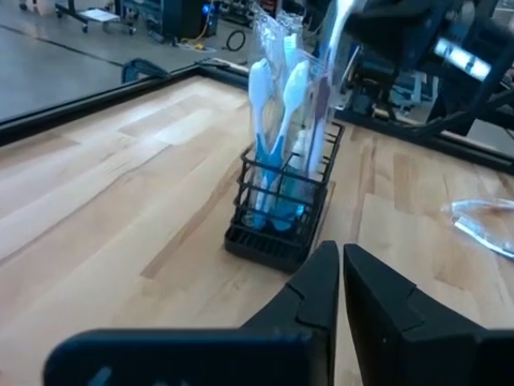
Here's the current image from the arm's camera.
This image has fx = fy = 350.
Operator: How far in front of the tool tip does the holder at (278, 248) sit along the gripper's pointing direction, ignoring sideways offset (millimeters)? Roughly is fine. Return JSON.
Robot: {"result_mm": 192}
Operator: Quick check: fingertips to the plastic-wrapped toothbrush at (467, 224), along the approach axis, how far (millimeters)? Roughly is fine. Return JSON.
Robot: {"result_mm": 340}
Operator: Left of the end effector or right of it, where's the holder at (278, 248)? Return JSON.
Robot: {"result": "left"}
Operator: How far do I need to slide sideways to line up with the plastic-wrapped toothbrush at (467, 224) (millimeters)? Roughly is fine. Return JSON. Use signs: + is right.
Robot: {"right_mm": 207}
